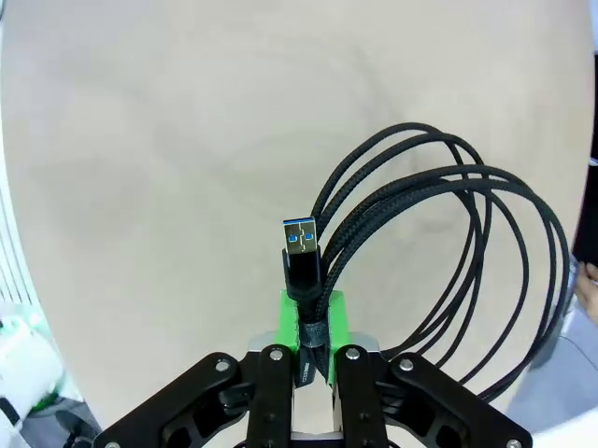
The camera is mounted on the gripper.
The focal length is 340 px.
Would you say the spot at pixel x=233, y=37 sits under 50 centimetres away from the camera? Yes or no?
Yes.
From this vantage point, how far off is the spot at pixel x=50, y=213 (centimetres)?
26
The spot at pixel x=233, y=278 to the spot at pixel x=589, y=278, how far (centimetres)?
54
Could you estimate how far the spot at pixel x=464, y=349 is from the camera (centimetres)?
32
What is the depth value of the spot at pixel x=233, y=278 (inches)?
11
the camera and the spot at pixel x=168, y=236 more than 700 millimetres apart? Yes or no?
No.
